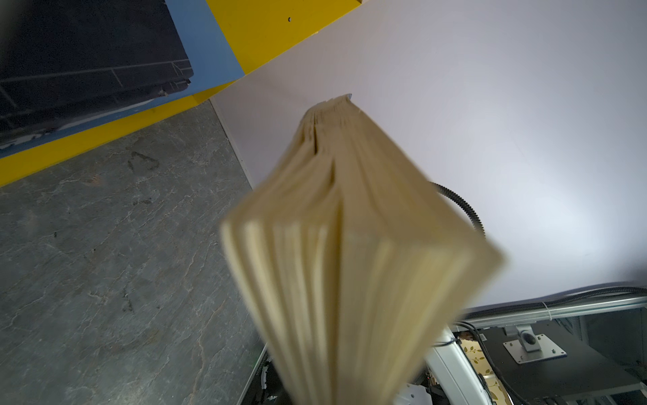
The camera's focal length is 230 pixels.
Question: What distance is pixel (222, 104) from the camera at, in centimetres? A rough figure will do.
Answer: The camera is 57 cm from pixel (222, 104).

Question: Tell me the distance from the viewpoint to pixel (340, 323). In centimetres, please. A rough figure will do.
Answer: Looks like 7 cm.

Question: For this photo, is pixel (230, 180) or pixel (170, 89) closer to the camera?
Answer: Pixel (170, 89) is closest.

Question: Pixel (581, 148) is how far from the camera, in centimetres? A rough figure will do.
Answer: It's 50 cm away.

